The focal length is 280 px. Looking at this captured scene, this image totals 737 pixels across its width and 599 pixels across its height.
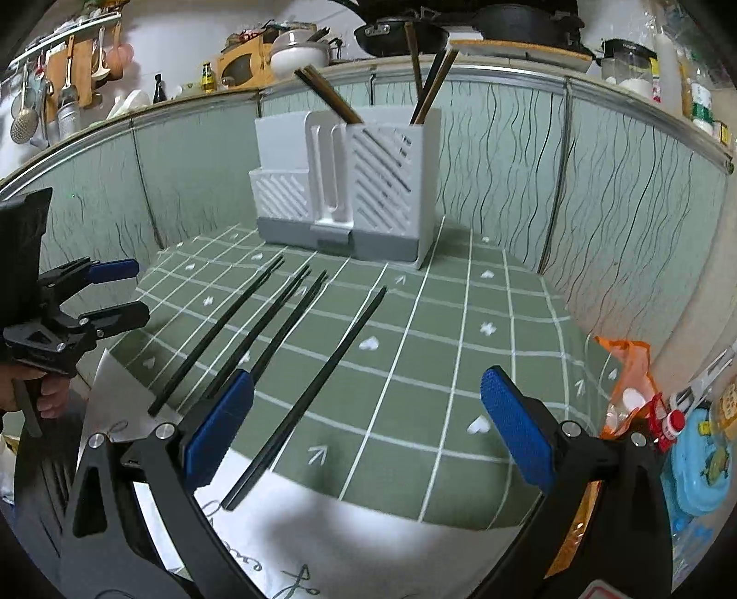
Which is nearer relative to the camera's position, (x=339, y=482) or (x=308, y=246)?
(x=339, y=482)

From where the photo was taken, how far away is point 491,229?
0.589m

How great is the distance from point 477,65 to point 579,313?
593 mm

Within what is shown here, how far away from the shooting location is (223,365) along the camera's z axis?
216 mm

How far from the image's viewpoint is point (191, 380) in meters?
0.202

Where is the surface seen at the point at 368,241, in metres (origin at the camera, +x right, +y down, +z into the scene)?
(0.003, -0.062, 0.326)

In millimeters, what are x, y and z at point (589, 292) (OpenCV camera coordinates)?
(504, -5, 491)

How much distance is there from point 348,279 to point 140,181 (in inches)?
27.63

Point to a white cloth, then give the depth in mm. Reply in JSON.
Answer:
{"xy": [346, 529], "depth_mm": 117}

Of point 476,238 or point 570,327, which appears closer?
point 570,327

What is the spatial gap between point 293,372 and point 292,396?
0.075ft

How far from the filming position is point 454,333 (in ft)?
0.787

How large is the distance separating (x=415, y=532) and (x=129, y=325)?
214mm

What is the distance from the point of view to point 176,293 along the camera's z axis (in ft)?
0.997

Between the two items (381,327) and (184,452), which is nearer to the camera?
(184,452)

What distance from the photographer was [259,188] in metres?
0.347

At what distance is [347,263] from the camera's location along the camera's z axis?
1.114 ft

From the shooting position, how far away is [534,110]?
1.288 feet
